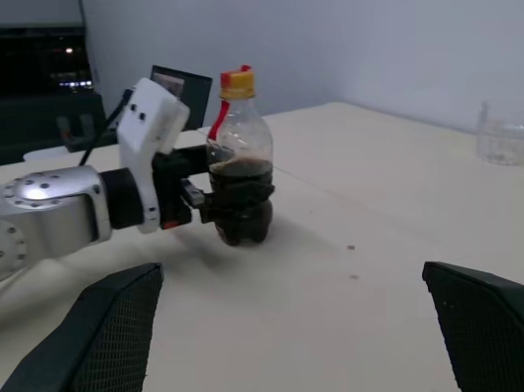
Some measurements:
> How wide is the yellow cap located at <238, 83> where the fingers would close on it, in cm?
Something like 2.8cm.
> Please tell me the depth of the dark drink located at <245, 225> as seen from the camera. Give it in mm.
I'd say 374mm.
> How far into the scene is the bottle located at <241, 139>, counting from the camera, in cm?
34.5cm, roughly.
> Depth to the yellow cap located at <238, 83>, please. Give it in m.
The yellow cap located at <238, 83> sits about 0.327m away.
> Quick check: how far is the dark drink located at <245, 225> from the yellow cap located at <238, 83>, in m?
Around 0.125m, point to point.
